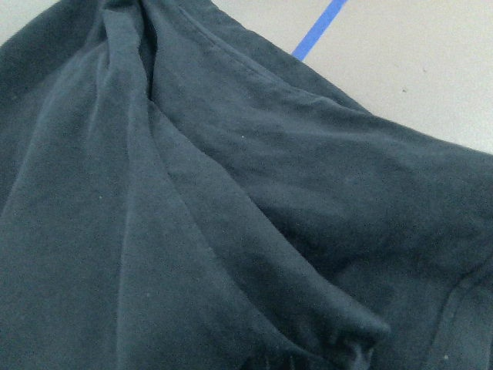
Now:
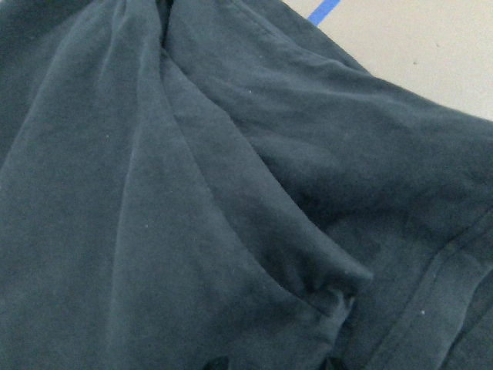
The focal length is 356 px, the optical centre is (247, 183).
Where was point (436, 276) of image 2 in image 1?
[454, 316]
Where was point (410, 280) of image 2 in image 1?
[427, 324]
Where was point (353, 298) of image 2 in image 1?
[371, 349]
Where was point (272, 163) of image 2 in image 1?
[273, 214]
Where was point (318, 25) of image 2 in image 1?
[304, 60]
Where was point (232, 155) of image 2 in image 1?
[231, 210]
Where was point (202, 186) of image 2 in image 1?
[204, 246]
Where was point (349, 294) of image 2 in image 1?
[367, 346]
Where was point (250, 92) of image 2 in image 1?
[243, 137]
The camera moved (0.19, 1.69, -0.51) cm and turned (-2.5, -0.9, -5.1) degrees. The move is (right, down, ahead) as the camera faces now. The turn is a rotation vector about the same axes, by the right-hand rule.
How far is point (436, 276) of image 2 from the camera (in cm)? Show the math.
Same point in image 1: (454, 316)
Lens distortion: small
Without the rotation = (454, 316) rotated by (2.5, 0.9, 5.1) degrees = (446, 318)
Parallax in y = 318 - 276 = 42 px
Pixels from centre = 318 - 183 = 135 px
Depth = (focal length · move down - pixels from centre · move ahead) / parallax = (356 · 1.69 - 135 · (-0.51)) / 42 = (601.64 - (-68.85)) / 42 = 670.49 / 42 = 16.0 cm
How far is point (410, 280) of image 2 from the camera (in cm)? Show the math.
Same point in image 1: (427, 324)
Lens distortion: small
Without the rotation = (427, 324) rotated by (2.5, 0.9, 5.1) degrees = (418, 323)
Parallax in y = 323 - 280 = 43 px
Pixels from centre = 323 - 183 = 140 px
Depth = (focal length · move down - pixels from centre · move ahead) / parallax = (356 · 1.69 - 140 · (-0.51)) / 43 = (601.64 - (-71.4)) / 43 = 673.04 / 43 = 15.7 cm
